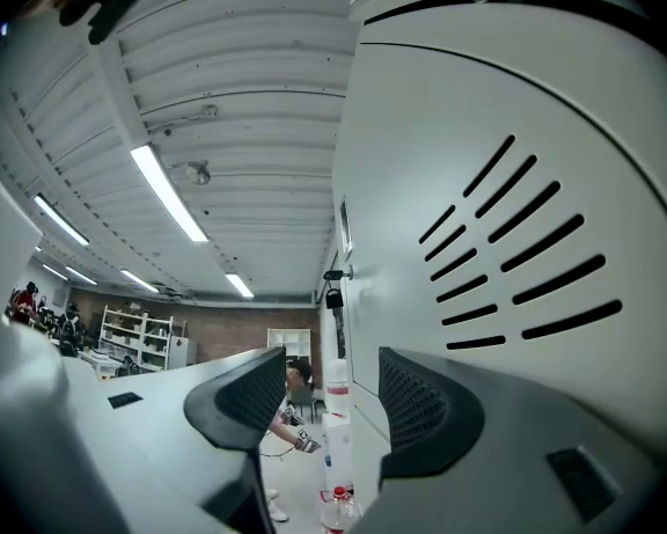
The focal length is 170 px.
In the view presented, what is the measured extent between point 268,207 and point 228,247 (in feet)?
3.740

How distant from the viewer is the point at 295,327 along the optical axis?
4351 mm

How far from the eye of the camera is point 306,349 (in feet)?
13.450

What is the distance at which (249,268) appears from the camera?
3163mm

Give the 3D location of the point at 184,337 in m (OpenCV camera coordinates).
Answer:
(-3.839, 1.845, 3.534)

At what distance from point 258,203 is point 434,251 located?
2.048 m

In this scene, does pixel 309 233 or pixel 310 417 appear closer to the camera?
pixel 309 233

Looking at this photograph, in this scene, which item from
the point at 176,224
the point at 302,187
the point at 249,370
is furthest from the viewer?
the point at 176,224

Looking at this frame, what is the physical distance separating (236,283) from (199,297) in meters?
2.102

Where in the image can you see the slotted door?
(522, 254)

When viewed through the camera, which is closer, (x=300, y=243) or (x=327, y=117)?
(x=327, y=117)

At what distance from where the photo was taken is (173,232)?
201.0cm

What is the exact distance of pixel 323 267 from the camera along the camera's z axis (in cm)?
323.7

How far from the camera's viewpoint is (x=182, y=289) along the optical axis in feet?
12.039

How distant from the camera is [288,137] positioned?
3.870ft

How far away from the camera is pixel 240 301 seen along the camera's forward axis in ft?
13.739

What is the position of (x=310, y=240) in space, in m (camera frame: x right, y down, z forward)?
(-0.333, -0.392, 2.536)

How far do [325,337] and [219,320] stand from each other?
2.852 m
